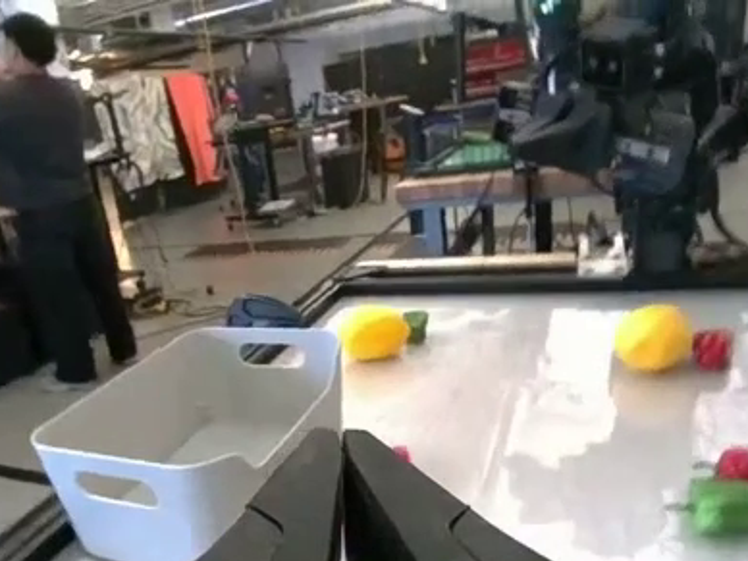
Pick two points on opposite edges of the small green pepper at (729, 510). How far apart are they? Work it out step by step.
True size ≈ 2.7 cm
Edges: (729, 480), (729, 534)
Size in pixels = 534 − 480 = 54 px
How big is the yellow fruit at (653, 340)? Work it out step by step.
True size ≈ 5.1 cm
Edges: (653, 305), (653, 371)
Size in pixels = 371 − 305 = 66 px
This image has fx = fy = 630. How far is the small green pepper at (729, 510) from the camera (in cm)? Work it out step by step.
Distance from the camera = focal length × true size / size in pixels = 630 × 2.7 / 54 = 31.5 cm
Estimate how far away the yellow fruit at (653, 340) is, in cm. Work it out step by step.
Distance from the camera = focal length × true size / size in pixels = 630 × 5.1 / 66 = 48.7 cm
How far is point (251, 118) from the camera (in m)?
4.908
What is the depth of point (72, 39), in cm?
427.7
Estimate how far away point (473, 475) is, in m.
0.401
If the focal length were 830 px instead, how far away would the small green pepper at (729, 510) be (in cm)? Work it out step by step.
Distance from the camera = focal length × true size / size in pixels = 830 × 2.7 / 54 = 41.5 cm
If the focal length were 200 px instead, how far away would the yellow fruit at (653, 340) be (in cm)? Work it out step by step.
Distance from the camera = focal length × true size / size in pixels = 200 × 5.1 / 66 = 15.5 cm
